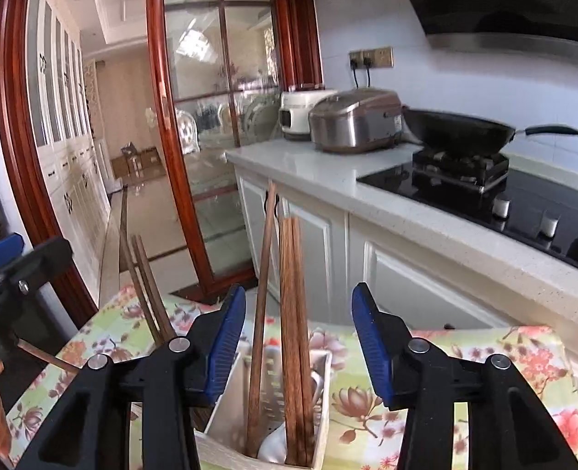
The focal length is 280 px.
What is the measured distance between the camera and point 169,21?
0.96 m

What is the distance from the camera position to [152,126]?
488.2cm

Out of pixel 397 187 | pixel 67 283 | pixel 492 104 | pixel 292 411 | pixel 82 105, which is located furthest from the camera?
pixel 82 105

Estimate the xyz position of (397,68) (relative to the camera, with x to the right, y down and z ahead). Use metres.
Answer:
(0.434, -0.663, 0.933)

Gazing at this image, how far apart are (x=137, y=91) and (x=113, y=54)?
0.99 meters

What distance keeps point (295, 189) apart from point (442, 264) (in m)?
0.49

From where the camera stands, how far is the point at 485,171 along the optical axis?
19.63 inches

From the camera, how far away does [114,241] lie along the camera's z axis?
2385 millimetres

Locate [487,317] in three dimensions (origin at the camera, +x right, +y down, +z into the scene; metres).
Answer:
(0.343, 0.148, 0.389)

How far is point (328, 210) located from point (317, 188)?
6.7 centimetres

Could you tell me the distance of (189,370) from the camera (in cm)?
7.3

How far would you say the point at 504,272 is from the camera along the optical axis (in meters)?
0.32

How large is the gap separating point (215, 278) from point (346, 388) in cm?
138.5

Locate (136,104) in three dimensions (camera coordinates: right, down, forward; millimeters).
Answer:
(-3013, -2491, 4528)

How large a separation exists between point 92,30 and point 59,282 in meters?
3.41

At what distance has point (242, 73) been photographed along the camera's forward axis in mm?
1271

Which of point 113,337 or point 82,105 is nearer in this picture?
point 113,337

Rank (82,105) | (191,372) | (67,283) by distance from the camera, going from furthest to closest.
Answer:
(82,105) → (67,283) → (191,372)

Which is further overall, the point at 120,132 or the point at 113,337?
the point at 120,132

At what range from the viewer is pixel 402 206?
510 mm

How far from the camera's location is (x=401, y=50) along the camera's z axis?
88.0cm

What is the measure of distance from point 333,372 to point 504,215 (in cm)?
38.5

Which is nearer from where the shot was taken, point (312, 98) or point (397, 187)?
point (397, 187)
